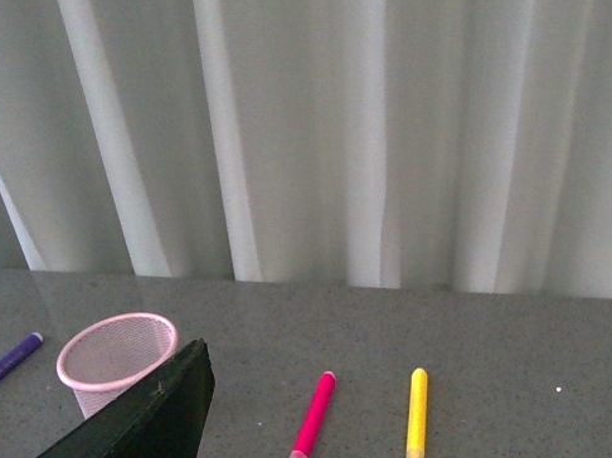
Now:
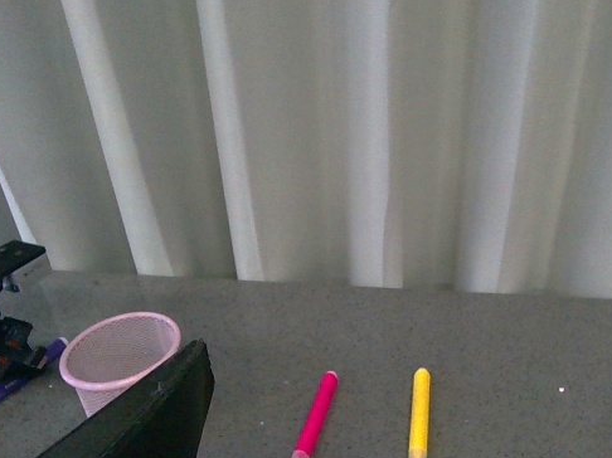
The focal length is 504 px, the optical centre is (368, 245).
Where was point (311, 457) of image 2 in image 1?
[309, 457]
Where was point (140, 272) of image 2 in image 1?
[138, 273]
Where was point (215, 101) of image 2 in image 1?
[213, 102]
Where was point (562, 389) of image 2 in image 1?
[559, 388]
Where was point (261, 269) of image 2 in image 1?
[259, 270]
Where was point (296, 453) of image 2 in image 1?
[294, 453]
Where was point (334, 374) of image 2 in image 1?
[331, 374]
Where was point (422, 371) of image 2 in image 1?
[420, 371]
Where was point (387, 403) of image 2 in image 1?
[384, 403]
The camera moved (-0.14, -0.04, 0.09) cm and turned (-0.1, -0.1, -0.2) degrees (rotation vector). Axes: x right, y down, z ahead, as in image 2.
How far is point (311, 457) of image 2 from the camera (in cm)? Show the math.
In image 1: (309, 457)
Lens distortion: small
Corrected for the turn = (309, 457) rotated by (0.1, 0.1, 0.2) degrees = (309, 456)
Shift in x = 309 - 311 = -2 px, too small to triangulate
Depth ~ 42.3 cm
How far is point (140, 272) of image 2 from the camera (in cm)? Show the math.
In image 1: (138, 273)
Lens distortion: small
Corrected for the turn = (138, 273) rotated by (0.1, 0.1, 0.2) degrees = (139, 271)
Shift in x = 139 - 140 = -1 px, too small to triangulate
Depth ~ 69.3 cm
